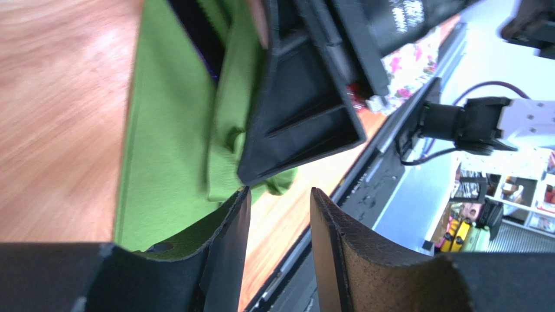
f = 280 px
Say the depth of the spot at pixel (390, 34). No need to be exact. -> 6 in
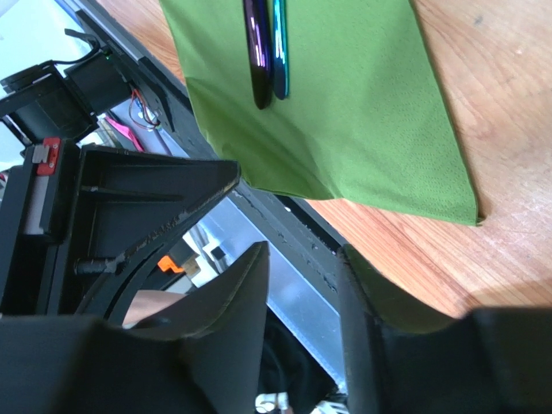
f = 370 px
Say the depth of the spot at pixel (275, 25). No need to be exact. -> 7 in
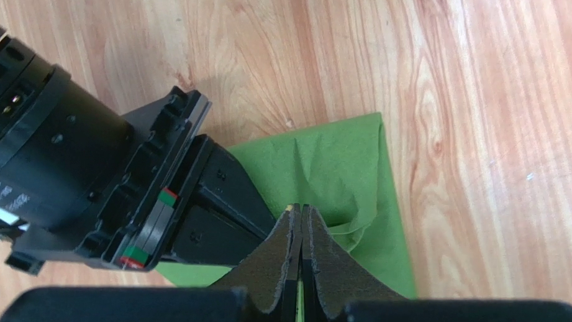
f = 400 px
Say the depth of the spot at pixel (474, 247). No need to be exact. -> 7 in
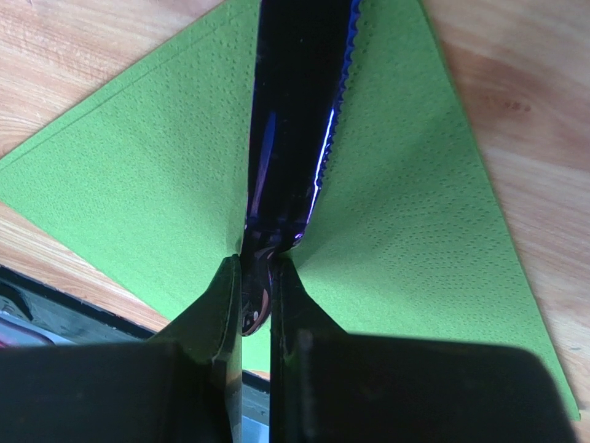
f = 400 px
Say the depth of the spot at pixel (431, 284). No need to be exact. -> 5 in
